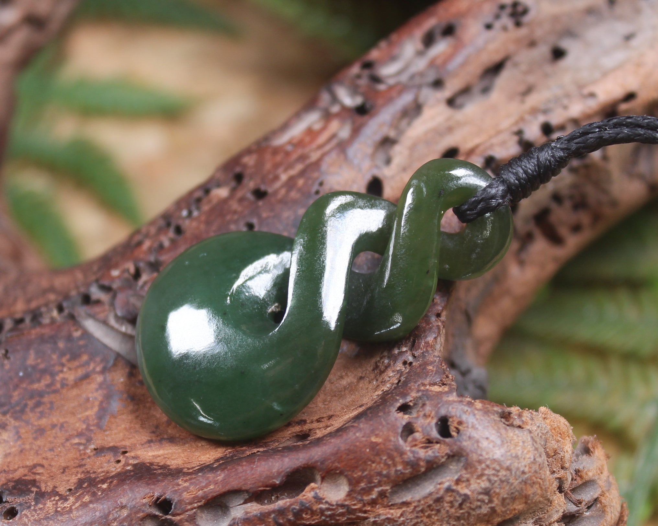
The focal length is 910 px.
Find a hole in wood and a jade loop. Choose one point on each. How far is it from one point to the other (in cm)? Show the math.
Hole in wood: pixel (425, 481), depth ≈ 9.3 cm
Jade loop: pixel (302, 298), depth ≈ 9.8 cm
Difference across the image ≈ 2.2 cm
Depth difference = 9.8 − 9.3 = 0.5 cm
Straight-line distance = √(difference across the image² + depth difference²) = √(2.2² + 0.5²) = 2.3 cm
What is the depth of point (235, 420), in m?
0.098
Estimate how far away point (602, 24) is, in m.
0.127
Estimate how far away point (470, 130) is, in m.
0.121
